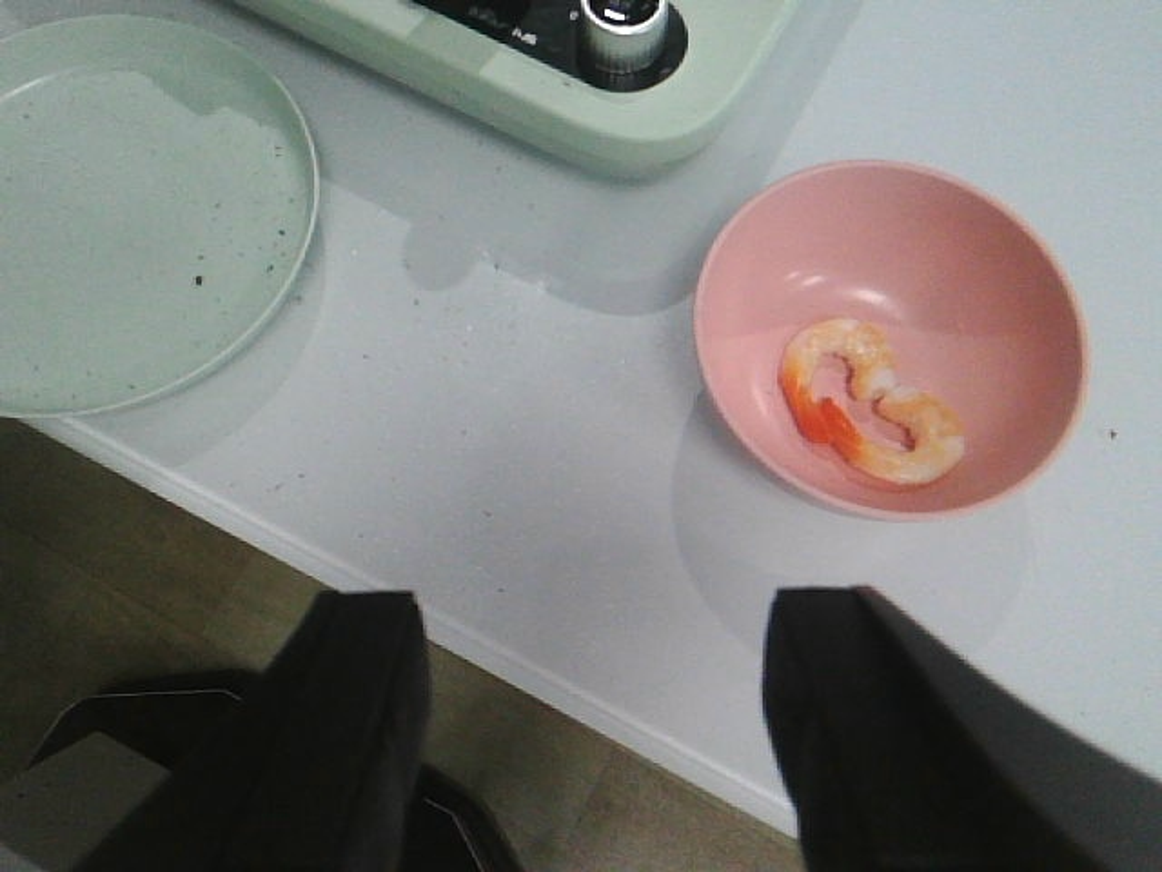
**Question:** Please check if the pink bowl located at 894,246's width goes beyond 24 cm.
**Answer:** no

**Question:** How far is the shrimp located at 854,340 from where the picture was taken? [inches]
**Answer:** roughly 14.0 in

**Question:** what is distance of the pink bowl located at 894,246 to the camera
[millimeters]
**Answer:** roughly 349 mm

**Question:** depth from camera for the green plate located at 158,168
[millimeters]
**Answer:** roughly 383 mm

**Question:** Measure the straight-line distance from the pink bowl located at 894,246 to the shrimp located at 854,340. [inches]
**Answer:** roughly 1.5 in

